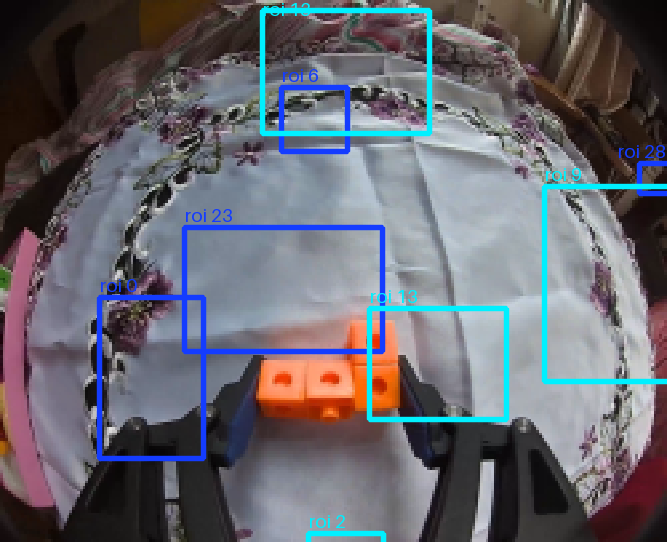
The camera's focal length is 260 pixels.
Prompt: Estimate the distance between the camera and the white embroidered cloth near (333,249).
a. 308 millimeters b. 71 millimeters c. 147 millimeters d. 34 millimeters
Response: c

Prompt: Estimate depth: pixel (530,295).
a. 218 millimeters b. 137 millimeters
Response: b

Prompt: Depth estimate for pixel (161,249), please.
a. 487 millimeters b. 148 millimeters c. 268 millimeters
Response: b

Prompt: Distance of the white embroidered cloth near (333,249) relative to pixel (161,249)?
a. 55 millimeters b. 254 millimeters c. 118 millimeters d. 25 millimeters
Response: c

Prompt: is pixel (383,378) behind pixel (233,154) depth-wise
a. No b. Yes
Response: a

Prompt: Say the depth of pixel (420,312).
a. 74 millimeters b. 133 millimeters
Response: b

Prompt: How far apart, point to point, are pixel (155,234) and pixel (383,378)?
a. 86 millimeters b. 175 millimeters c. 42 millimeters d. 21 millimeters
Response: b

